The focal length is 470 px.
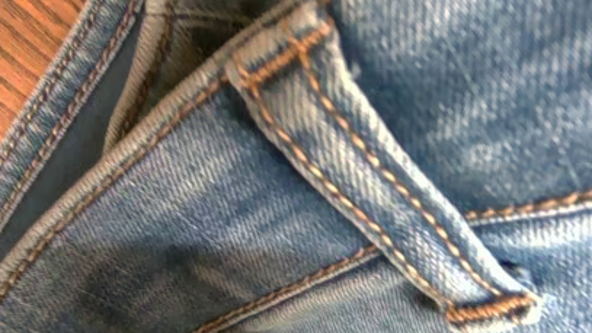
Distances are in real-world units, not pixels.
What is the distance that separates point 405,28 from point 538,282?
5.5 centimetres

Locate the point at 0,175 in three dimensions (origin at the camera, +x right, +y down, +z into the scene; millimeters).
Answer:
(-64, 2, 96)

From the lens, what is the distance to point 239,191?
8.3 centimetres

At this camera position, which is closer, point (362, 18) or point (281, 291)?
point (362, 18)

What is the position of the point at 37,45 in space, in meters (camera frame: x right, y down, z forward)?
(-0.056, -0.026, 0.097)

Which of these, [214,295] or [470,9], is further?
[214,295]

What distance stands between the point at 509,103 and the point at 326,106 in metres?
0.030

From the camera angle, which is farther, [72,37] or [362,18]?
[72,37]

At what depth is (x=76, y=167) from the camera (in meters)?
0.097

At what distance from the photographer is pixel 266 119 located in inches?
3.01

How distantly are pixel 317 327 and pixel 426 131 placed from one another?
0.151 feet

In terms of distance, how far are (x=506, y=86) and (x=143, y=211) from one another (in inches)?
2.55

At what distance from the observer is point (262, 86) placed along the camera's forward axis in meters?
0.074

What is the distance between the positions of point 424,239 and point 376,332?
2.7 cm

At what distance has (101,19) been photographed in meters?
0.094

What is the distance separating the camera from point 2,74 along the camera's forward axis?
96 millimetres

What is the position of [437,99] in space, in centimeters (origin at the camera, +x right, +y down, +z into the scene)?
(2.3, -1.1, 8.1)

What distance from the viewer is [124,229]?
8.5 centimetres

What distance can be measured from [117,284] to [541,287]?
82 mm

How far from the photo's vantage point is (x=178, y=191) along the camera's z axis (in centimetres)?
8.2

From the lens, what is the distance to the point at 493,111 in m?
0.081
